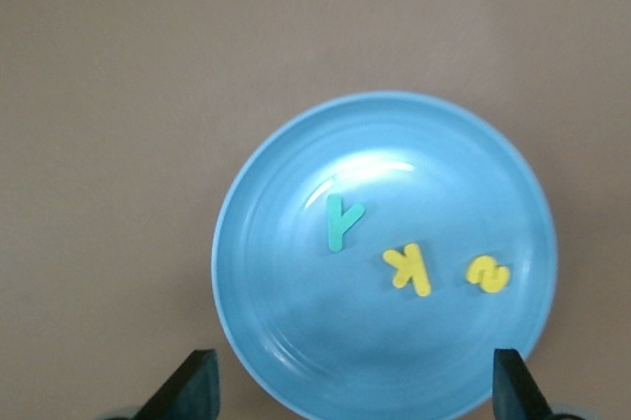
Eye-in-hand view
The plate at (263, 347), relative to the gripper: left side or right side? Format: JSON
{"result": "left"}
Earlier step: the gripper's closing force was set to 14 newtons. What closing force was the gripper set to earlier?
The closing force was set to 14 newtons.
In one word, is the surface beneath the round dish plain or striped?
Plain
Give the along-axis distance from the fingertip plane to the plate at (263, 347). (Unit: m) Format: JSON
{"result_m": 0.102}
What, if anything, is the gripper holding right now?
The gripper does not appear to be holding anything.
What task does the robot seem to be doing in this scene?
It seems to be picking up or placing small letter-shaped pieces on a dish.
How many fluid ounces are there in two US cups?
There are 16 US fluid ounces in two US cups.
